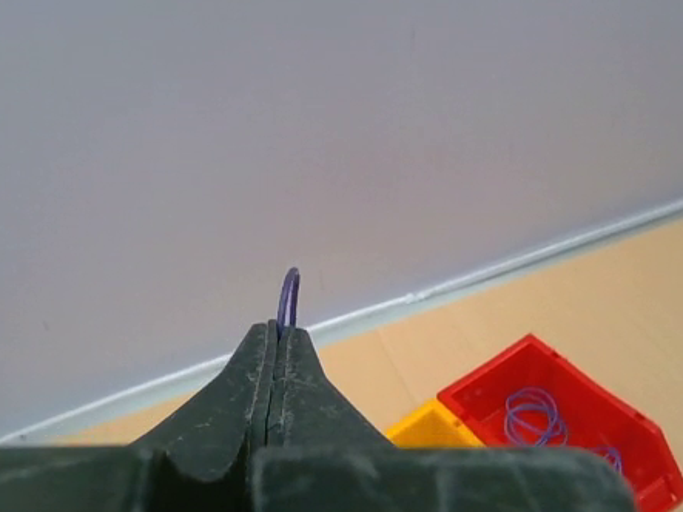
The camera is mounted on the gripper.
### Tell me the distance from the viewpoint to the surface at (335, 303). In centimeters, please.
roughly 73.7 centimeters

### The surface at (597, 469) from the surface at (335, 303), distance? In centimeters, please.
roughly 70.4 centimeters

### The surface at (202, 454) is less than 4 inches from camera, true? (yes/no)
yes

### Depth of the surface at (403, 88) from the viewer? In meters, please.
roughly 0.590 meters

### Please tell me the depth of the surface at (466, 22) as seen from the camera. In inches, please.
roughly 22.4 inches

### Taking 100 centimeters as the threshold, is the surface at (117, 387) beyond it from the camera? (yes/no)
no

